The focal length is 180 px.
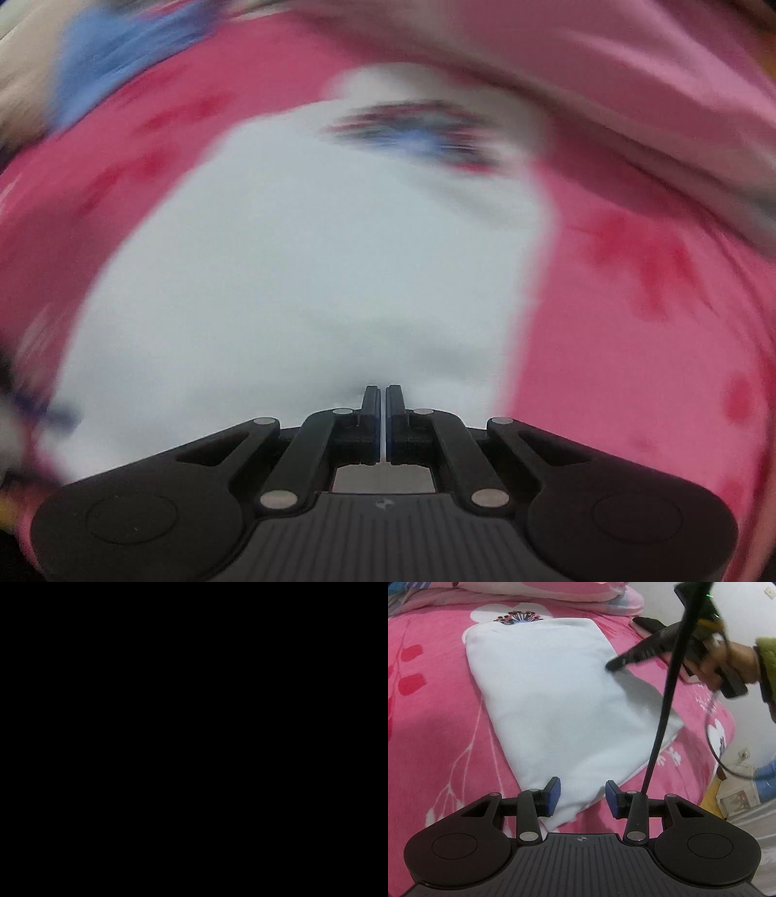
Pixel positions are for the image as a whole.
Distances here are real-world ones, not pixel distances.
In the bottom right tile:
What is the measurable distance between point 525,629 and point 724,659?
0.914ft

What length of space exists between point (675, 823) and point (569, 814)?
0.373 feet

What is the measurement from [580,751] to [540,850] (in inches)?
5.45

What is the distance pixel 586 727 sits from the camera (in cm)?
20.0

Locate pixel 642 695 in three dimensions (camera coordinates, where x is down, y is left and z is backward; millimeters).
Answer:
(-73, -88, -259)

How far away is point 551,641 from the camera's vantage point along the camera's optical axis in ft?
0.779

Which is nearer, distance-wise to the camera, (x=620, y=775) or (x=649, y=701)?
(x=620, y=775)

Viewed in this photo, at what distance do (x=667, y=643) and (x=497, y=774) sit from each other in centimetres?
21.5

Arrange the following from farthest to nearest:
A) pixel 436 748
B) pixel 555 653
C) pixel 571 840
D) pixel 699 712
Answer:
pixel 699 712, pixel 555 653, pixel 436 748, pixel 571 840

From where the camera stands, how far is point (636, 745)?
0.222m

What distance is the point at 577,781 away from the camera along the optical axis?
0.177 meters

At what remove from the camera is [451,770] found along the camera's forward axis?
143 millimetres

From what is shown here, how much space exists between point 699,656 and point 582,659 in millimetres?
160

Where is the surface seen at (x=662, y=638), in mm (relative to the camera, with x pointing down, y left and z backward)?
(-109, -81, -153)

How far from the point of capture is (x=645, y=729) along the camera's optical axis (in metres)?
0.238

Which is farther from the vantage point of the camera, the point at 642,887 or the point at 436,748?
the point at 436,748

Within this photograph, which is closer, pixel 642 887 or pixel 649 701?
pixel 642 887

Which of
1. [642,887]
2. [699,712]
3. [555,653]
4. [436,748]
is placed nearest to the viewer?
[642,887]

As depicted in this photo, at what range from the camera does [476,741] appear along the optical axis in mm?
168

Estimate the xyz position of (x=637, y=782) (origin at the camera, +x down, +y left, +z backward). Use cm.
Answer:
(4.6, -6.6, -21.3)

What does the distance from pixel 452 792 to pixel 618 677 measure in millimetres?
258

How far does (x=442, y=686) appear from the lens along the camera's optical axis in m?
0.171

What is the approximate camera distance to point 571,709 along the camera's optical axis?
0.646ft
